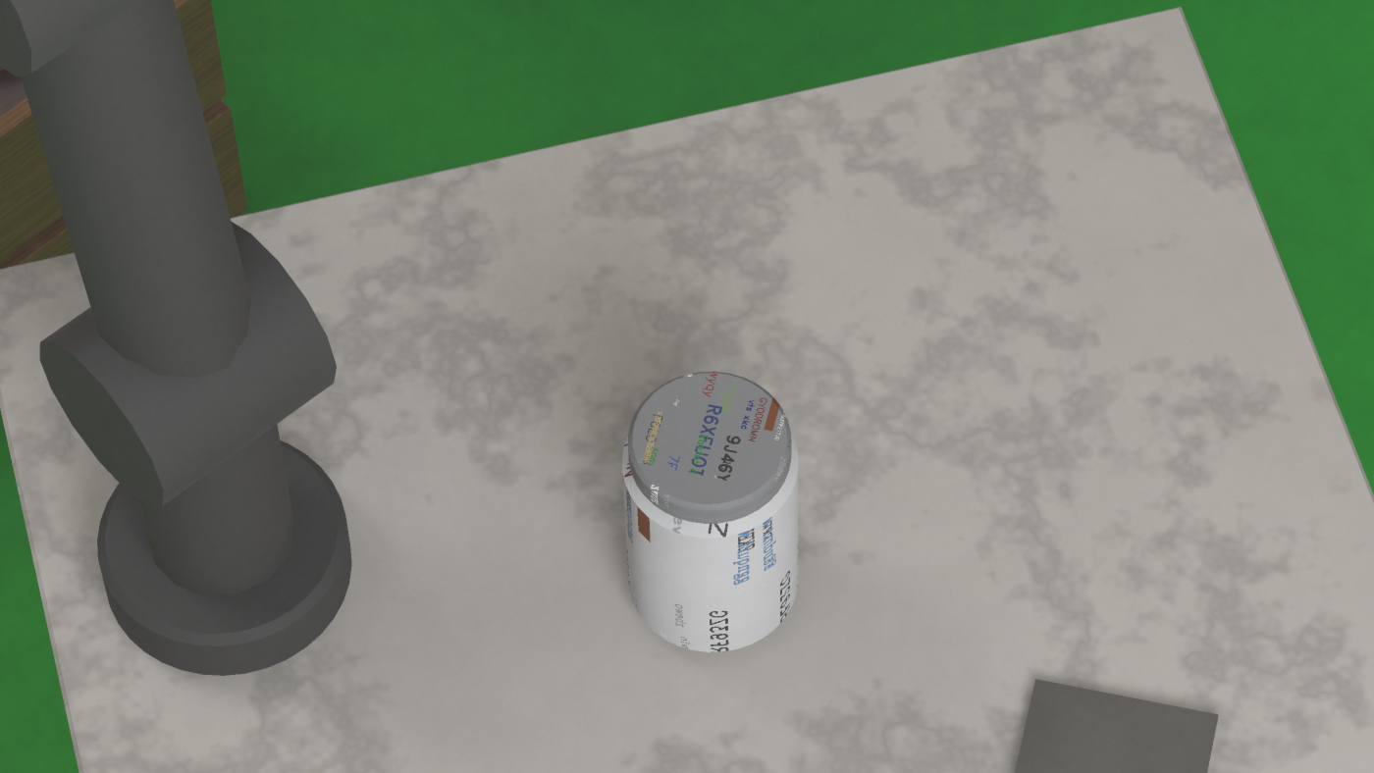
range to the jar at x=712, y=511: 2.06 meters
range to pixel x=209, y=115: 3.05 meters
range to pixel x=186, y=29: 2.97 meters
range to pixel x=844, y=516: 2.20 meters
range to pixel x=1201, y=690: 2.15 meters
